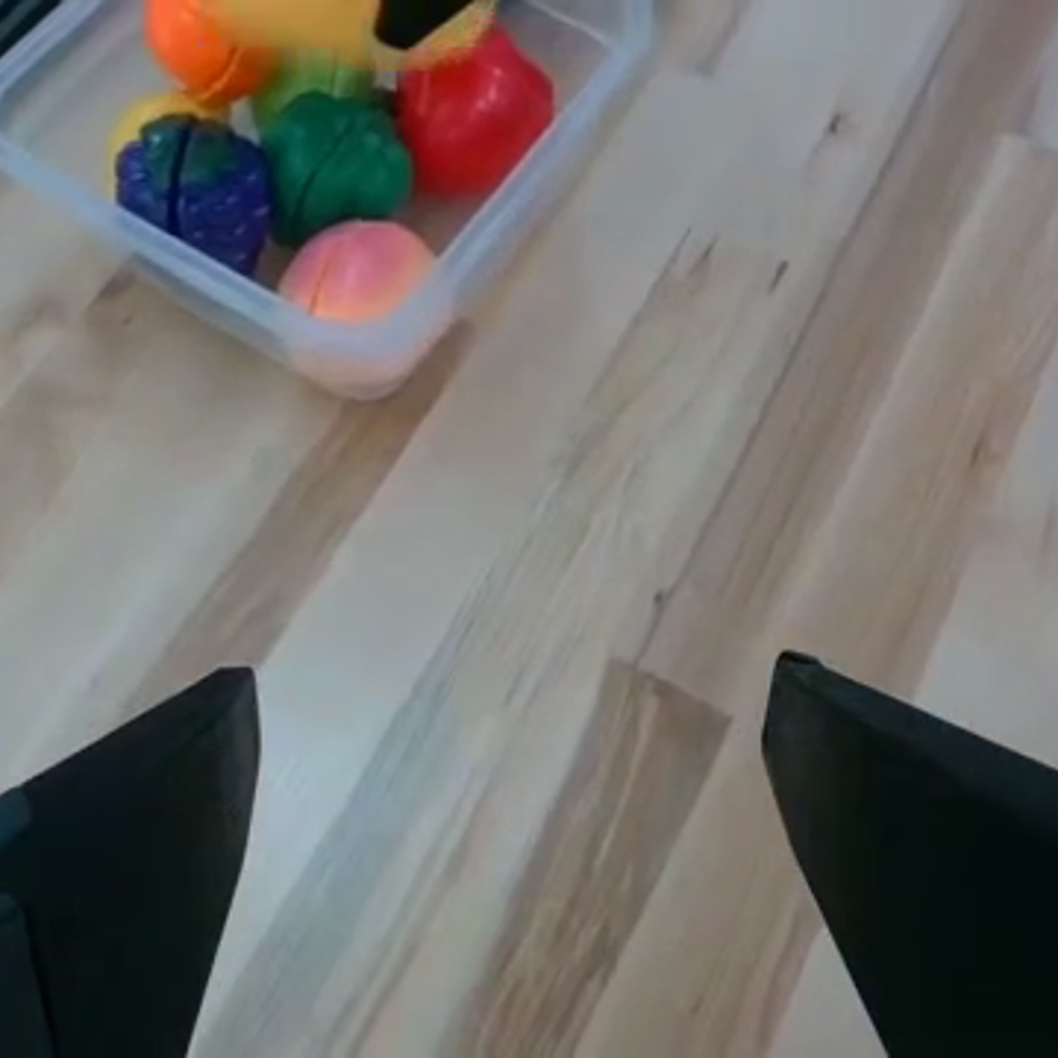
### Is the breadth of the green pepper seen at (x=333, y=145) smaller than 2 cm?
No

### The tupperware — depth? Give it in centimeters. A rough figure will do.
31 cm

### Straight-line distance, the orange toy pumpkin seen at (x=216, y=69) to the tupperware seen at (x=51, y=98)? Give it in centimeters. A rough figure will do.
6 cm

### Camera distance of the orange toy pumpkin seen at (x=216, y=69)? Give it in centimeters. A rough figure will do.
31 cm

